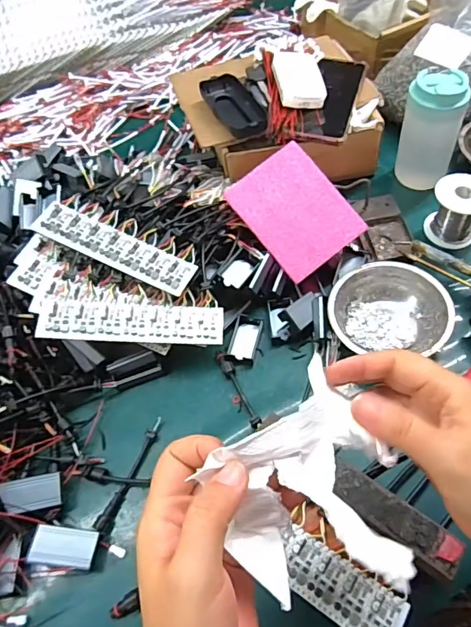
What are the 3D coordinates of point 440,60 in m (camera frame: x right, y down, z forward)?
(0.289, -0.355, 0.604)

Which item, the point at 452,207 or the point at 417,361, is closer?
the point at 417,361

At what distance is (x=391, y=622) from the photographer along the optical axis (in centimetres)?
33.9

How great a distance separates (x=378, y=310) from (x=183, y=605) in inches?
15.11

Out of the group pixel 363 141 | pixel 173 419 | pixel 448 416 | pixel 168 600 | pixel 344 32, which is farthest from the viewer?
pixel 344 32

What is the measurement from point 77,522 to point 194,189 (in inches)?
15.07

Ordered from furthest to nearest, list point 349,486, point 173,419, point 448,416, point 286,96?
point 286,96 → point 173,419 → point 349,486 → point 448,416

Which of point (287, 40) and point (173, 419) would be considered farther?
point (287, 40)

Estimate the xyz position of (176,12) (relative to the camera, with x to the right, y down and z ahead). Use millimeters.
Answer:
(-103, -543, 825)

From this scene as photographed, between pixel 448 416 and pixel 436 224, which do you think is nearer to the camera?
pixel 448 416

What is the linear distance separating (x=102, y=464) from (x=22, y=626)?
0.431 feet

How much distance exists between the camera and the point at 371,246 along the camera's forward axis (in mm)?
551

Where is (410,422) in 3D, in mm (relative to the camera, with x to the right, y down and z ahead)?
(91, 56, 229)

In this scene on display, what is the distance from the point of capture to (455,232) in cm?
55.0

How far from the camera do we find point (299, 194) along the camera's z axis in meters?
0.527

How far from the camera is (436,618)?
426 mm

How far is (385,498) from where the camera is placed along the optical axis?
0.369m

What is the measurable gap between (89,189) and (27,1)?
63.8 cm

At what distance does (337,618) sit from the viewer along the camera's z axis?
34.5 centimetres

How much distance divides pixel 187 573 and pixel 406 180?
0.566 meters

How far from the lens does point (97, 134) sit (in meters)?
0.745

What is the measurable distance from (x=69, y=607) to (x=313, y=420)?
1.005 feet

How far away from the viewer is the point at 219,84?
0.603 m
